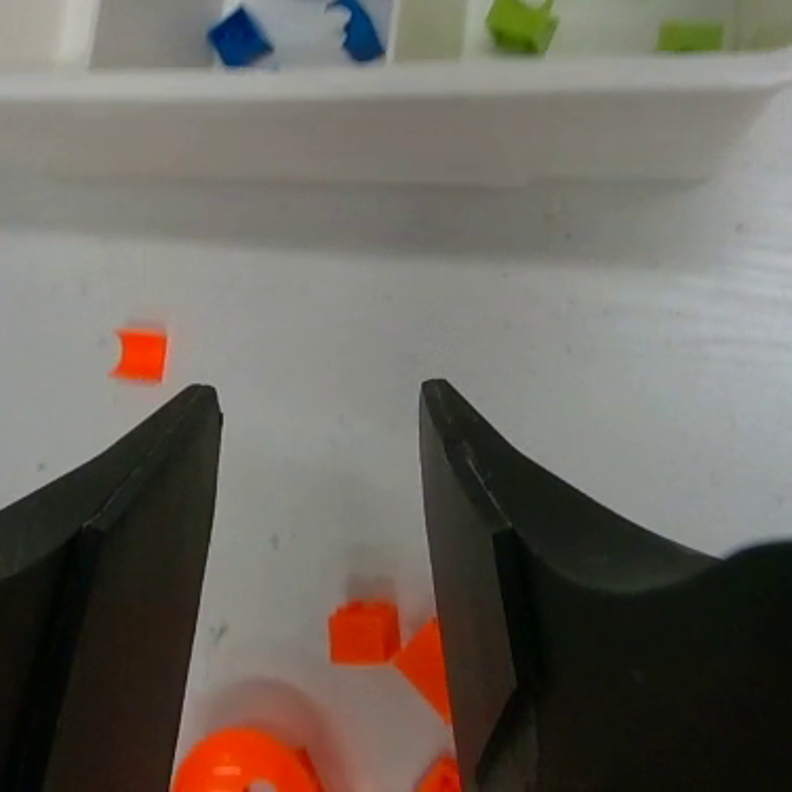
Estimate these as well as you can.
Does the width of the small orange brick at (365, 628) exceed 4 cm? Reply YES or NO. NO
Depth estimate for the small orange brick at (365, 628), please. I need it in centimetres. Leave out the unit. 22.8
